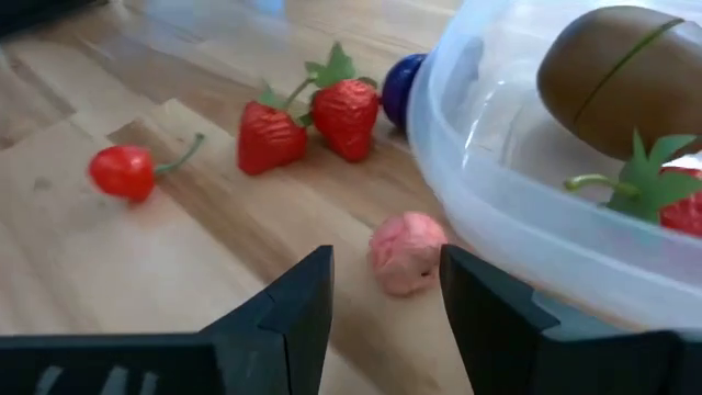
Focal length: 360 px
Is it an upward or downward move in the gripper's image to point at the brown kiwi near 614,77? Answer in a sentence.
The answer is up.
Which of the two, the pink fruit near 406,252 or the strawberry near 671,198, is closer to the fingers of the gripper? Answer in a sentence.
I'd say the pink fruit.
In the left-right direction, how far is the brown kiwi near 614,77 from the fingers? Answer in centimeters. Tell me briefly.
8cm to the right or so.
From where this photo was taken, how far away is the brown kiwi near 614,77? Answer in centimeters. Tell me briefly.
About 12cm from the camera.
